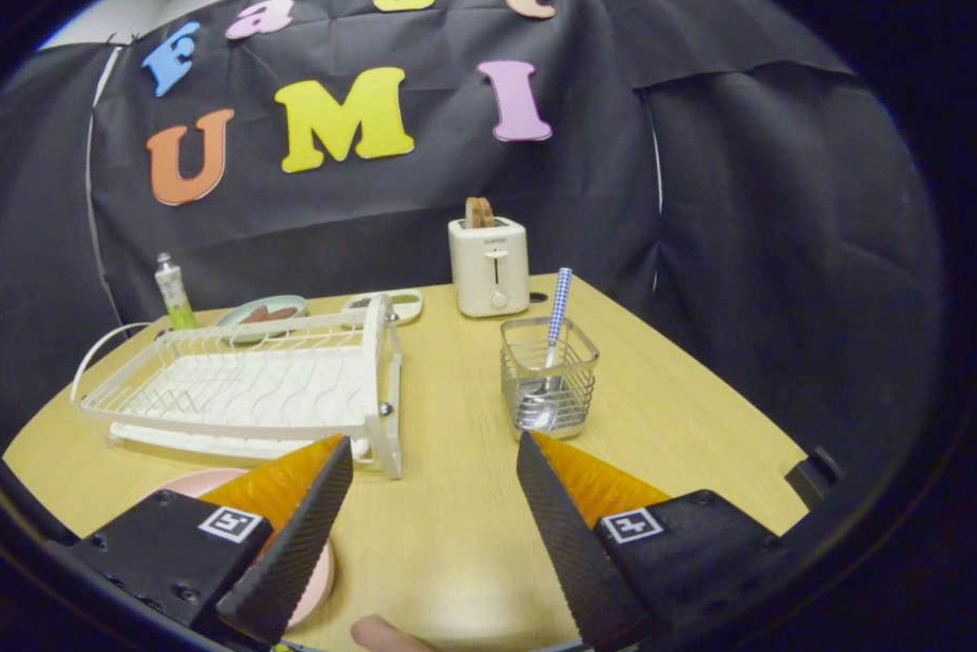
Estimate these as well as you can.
To bring the cream toaster horizontally closer to the green tube, is moving it leftward in the image the wrong way?
Answer:
No.
After trading the spots of the green tube and the cream toaster, which way would the cream toaster have moved in the picture, right or left?
Answer:
Left.
